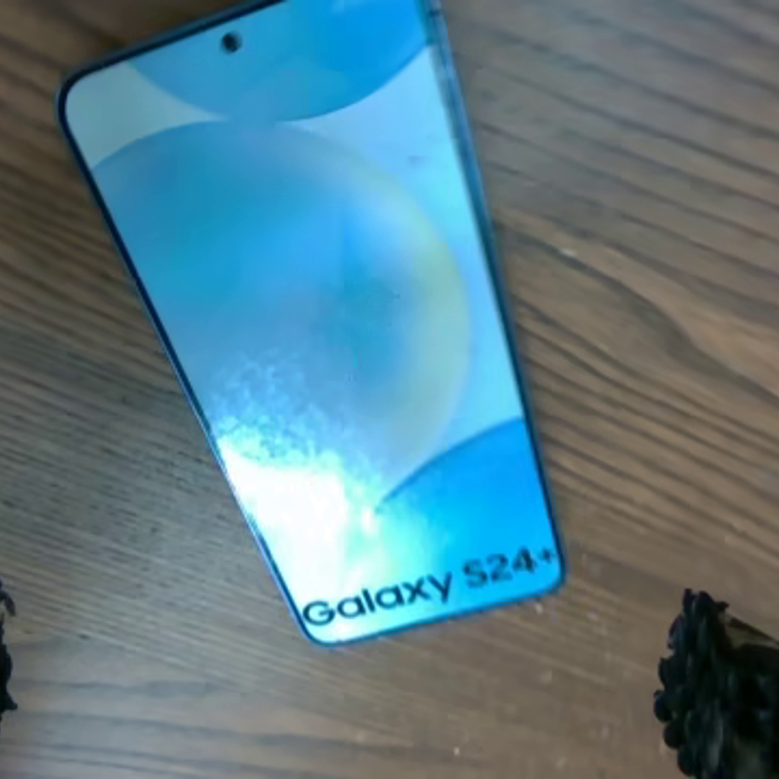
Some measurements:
**Question:** How far forward, along the gripper's axis, is the phone at (269,133) from the tips of the jaws?
**Answer:** 76 mm

**Question:** Relative to my fingertips, how far to the side is the phone at (269,133)?
**Answer:** left: 14 mm

**Question:** Is moving up or moving down in the wrist cam view what aims the gripper at the phone at (269,133)?
**Answer:** up

